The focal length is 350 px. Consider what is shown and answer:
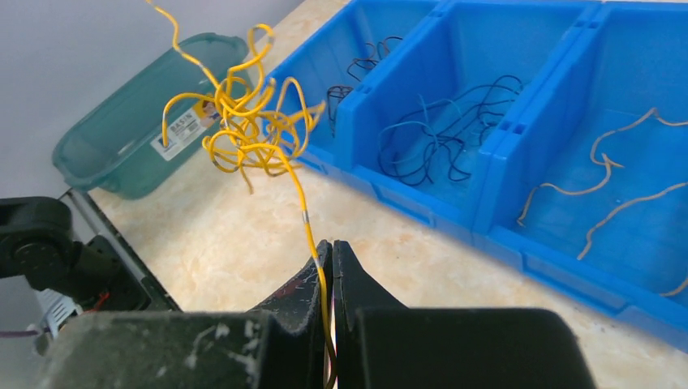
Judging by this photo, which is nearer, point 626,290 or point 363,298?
point 363,298

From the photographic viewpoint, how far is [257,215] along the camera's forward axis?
462mm

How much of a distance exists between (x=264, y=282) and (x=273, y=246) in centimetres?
4.5

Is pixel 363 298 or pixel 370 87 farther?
pixel 370 87

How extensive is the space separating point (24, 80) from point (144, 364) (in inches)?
30.69

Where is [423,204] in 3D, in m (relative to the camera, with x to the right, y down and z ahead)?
(0.072, 0.007, 0.318)

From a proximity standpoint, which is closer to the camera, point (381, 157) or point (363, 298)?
point (363, 298)

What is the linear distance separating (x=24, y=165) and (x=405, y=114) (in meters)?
0.671

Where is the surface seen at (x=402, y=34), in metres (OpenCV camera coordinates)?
(0.080, -0.223, 0.479)

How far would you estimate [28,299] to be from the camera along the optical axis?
1.680ft

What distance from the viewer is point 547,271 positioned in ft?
0.856

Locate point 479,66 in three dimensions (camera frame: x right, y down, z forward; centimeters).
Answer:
(16.4, -15.9, 42.4)

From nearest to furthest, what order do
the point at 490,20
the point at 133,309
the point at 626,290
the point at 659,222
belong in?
the point at 626,290
the point at 659,222
the point at 490,20
the point at 133,309

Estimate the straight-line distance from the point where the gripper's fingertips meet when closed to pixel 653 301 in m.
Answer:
0.213

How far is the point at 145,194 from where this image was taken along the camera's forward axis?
0.573 meters

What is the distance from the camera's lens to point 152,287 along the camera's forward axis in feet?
1.473

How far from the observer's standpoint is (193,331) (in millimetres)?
32

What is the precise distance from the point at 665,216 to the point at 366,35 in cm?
41.6

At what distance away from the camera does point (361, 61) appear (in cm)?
53.0

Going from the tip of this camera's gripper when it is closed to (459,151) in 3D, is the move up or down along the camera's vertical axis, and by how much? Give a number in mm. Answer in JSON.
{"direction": "up", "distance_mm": 72}

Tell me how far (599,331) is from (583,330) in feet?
0.034

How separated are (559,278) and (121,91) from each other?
30.19 inches

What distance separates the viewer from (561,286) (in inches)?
10.35

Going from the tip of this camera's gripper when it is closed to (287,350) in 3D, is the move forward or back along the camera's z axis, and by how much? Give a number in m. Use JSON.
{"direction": "back", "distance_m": 0.110}

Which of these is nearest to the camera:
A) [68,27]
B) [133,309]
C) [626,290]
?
[626,290]

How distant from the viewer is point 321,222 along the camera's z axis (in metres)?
0.419

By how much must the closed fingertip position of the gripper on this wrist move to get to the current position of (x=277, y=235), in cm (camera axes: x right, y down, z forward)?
(-7.7, 2.7, 28.2)
